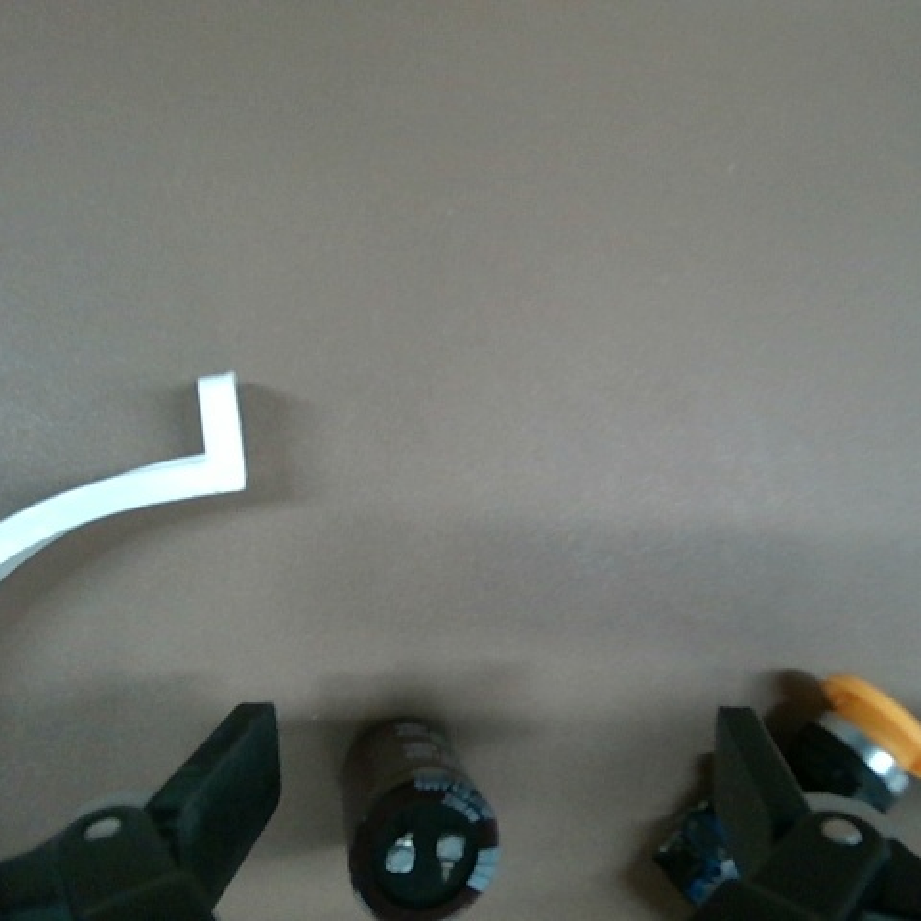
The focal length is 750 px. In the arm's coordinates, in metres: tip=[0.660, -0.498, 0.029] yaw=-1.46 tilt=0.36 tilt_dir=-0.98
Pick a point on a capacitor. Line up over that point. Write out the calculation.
Capacitor: pixel (425, 841)
Spot straight below the gripper: (468, 718)
Gap right in the image ≈ -0.018 m
Gap up in the image ≈ -0.011 m
Image right, in the arm's axes = (cos(yaw), sin(yaw)) = (cos(-1.46), sin(-1.46)) = (0.111, -0.994)
Image up, in the arm's axes = (-sin(yaw), cos(yaw)) = (0.994, 0.111)
Move = gap right · image right + gap up · image up = -0.018 · (0.111, -0.994) + (-0.011) · (0.994, 0.111) = (-0.013, 0.017) m
Goal = tip + move = (0.660, -0.498) + (-0.013, 0.017) = (0.647, -0.481) m
Length of the move = √((-0.013)² + 0.017²) = 0.021 m
Already lined up (within 0.02 m)? 0.021 ≥ 0.02, so no
